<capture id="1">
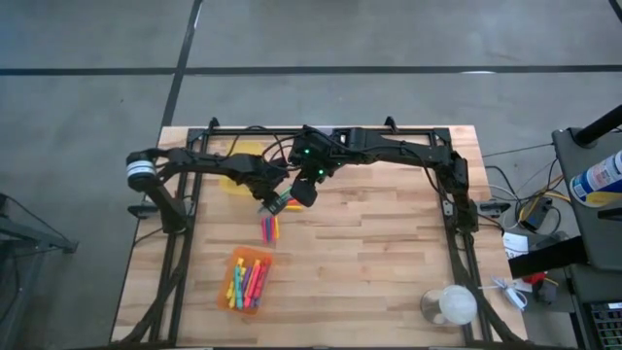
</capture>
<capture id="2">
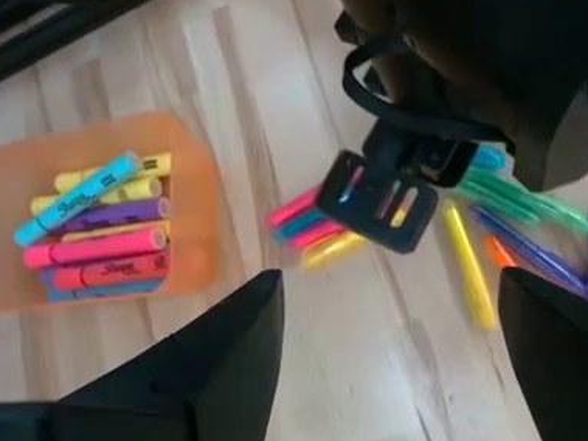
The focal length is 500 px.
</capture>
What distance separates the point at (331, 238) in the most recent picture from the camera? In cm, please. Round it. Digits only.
35

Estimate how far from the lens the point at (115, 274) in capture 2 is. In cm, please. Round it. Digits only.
38

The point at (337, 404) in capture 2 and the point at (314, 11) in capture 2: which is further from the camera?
point at (314, 11) in capture 2

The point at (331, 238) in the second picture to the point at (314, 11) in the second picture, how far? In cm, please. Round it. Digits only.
19

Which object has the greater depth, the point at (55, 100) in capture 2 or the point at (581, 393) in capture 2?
point at (55, 100) in capture 2

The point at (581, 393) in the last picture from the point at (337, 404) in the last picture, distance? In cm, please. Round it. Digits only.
28

